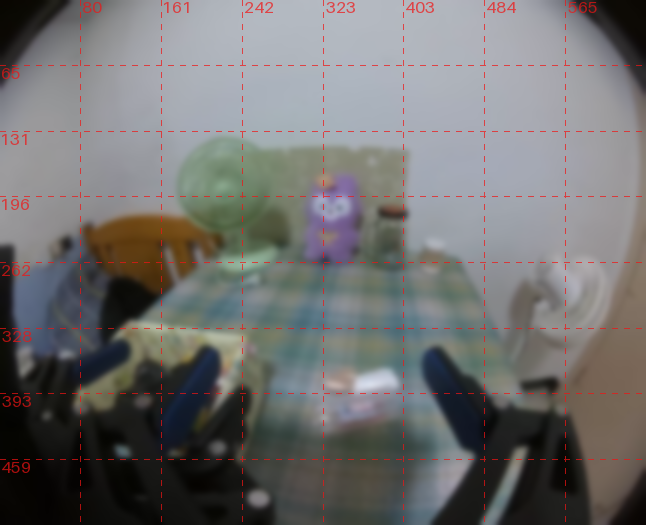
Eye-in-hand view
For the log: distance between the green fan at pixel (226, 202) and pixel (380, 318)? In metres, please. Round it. 0.38
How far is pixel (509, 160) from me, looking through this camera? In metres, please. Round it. 0.48
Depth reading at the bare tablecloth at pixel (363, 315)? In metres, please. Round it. 0.44
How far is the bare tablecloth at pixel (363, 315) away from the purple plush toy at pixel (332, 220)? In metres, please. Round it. 0.25
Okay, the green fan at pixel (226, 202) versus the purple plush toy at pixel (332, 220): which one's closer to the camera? green fan
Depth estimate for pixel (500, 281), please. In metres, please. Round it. 0.65
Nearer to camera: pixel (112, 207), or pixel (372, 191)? pixel (372, 191)
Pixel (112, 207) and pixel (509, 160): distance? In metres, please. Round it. 1.49
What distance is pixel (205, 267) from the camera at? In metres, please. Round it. 0.63
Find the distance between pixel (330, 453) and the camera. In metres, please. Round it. 0.22
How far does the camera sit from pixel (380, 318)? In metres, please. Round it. 0.43
